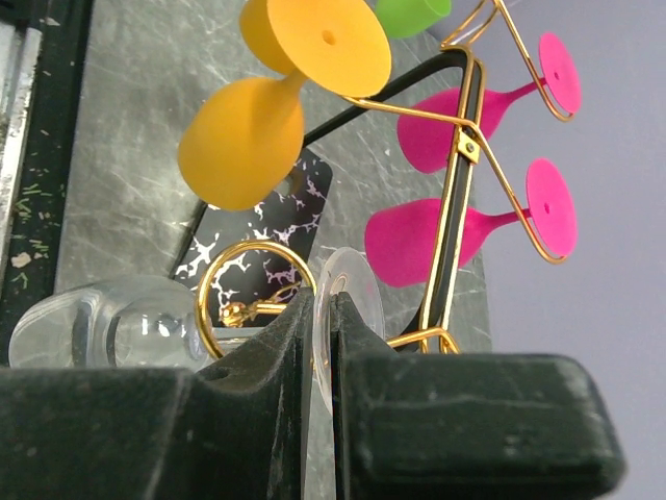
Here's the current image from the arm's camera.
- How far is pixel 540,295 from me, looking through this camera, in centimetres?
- Maybe 72.7 cm.
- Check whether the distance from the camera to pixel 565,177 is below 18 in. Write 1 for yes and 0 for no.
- 0
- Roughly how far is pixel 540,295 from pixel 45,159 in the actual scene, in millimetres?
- That's roughly 739 mm.
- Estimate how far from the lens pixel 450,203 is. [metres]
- The depth is 0.254 m.
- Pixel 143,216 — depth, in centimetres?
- Maybe 39.8 cm.
